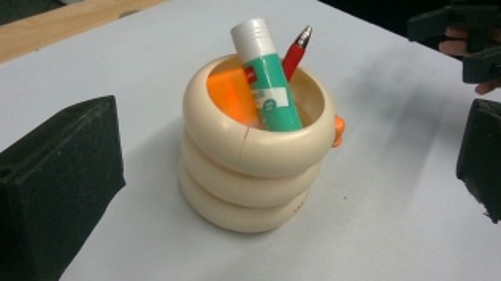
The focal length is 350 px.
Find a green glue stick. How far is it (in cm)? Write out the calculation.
Location: (251, 35)
Edges: (249, 83), (283, 71)
Span in pixels = √((283 - 249)² + (83 - 71)²) = 36 px
Real span ≈ 2.3 cm
Depth = focal length · real span / span in pixels = 350 · 2.3 / 36 = 22.4 cm
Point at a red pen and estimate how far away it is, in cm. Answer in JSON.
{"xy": [297, 48], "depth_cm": 23.7}
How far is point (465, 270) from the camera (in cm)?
26.2
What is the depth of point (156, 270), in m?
0.221
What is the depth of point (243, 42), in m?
0.221
